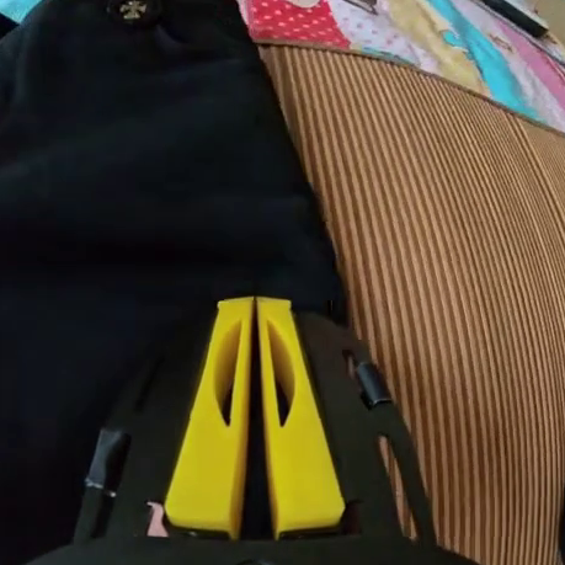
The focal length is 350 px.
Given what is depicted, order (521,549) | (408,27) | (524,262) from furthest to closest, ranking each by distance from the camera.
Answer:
1. (408,27)
2. (524,262)
3. (521,549)

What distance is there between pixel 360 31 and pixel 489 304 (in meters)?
0.28

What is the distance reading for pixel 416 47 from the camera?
1.022 ft

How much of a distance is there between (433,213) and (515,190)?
112 mm

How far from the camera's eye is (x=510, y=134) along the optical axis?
288 mm

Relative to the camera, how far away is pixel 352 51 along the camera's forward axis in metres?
0.27

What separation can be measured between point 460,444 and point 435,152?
0.661 feet

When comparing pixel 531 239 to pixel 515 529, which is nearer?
pixel 515 529

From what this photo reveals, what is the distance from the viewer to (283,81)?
233 mm

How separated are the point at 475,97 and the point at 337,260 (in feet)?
0.89

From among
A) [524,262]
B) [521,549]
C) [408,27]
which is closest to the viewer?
[521,549]

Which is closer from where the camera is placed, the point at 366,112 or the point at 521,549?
the point at 521,549

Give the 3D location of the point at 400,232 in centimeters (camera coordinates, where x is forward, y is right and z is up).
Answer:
(20.1, 7.1, 3.1)

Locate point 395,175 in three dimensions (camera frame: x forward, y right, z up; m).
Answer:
(0.219, 0.075, 0.071)

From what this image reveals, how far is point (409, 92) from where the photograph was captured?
0.867 feet

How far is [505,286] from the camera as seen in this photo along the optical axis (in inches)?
8.17

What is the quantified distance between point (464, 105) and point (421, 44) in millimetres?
100

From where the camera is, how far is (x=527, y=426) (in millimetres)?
173

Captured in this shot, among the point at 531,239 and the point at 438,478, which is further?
the point at 531,239

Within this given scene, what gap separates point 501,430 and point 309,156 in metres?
0.20

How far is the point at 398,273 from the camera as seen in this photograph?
0.19 m

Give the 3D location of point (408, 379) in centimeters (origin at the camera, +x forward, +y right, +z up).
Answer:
(16.7, 6.5, -4.8)

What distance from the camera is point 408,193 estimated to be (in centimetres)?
21.6
